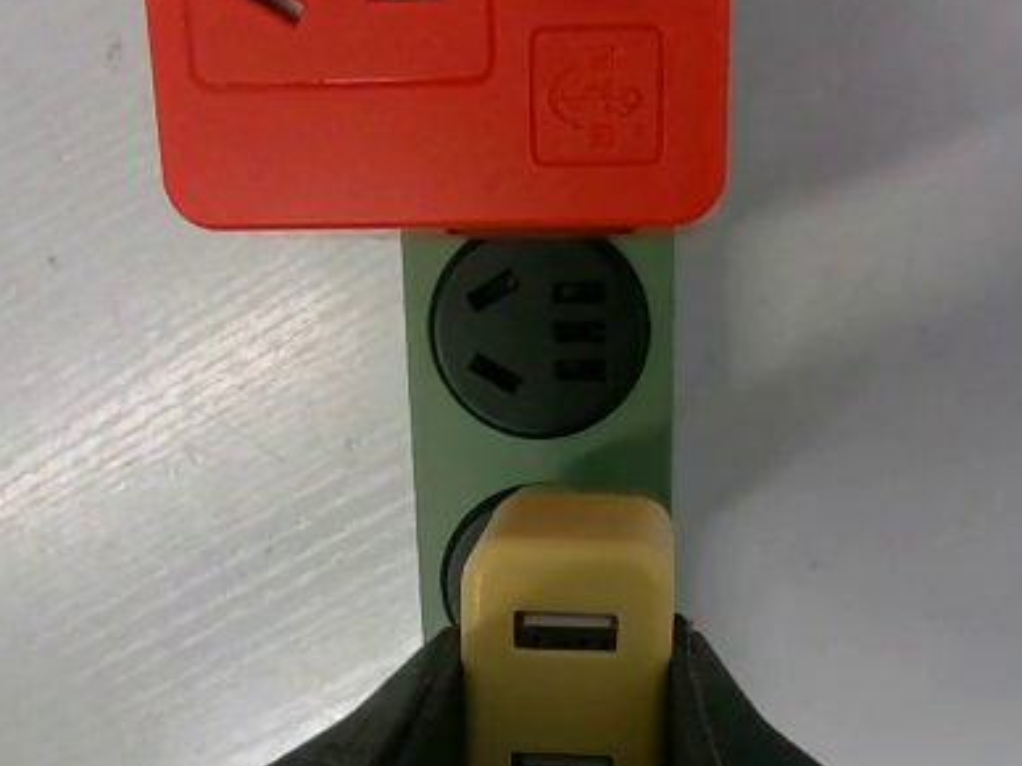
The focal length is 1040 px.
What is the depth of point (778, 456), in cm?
20.6
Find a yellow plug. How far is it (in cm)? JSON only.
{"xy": [570, 569], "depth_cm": 12.8}
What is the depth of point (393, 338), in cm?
20.3
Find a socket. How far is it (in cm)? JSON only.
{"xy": [541, 319], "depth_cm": 17.1}
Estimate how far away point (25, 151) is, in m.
0.197
